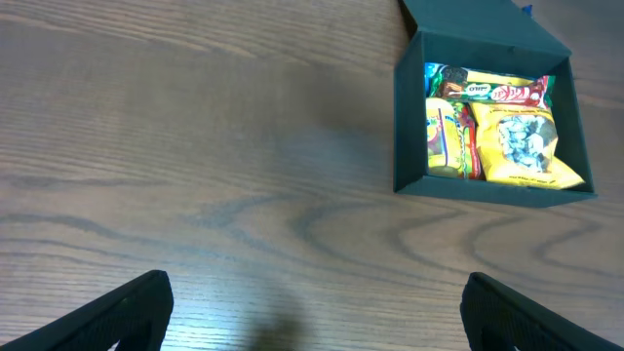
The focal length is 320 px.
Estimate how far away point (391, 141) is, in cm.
41.2
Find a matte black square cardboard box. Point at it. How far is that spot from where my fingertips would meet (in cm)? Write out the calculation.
Where the fingertips would meet: pixel (311, 287), depth ≈ 9.5 cm
Matte black square cardboard box: pixel (478, 34), depth ≈ 38.8 cm
Ahead = object depth - fingertip depth = 38.8 - 9.5 = 29.3 cm
Right of the fingertips ≈ 20.4 cm
Down from the fingertips ≈ -20.8 cm
Distance = sqrt(ahead^2 + right^2 + down^2) = sqrt(29.3^2 + 20.4^2 + (-20.8)^2) = 41.3 cm
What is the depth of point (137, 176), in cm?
35.9
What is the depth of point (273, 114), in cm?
40.1
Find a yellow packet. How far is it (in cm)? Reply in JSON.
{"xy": [517, 132], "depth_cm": 36.9}
